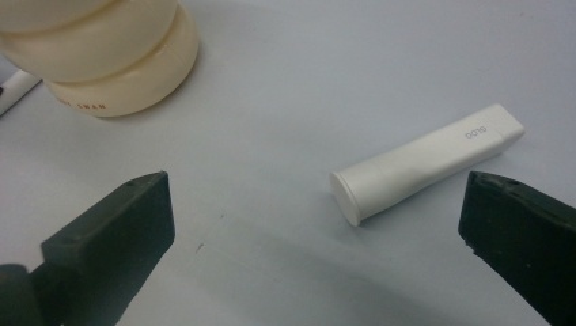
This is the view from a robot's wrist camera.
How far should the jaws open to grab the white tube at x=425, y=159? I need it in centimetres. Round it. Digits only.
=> 2
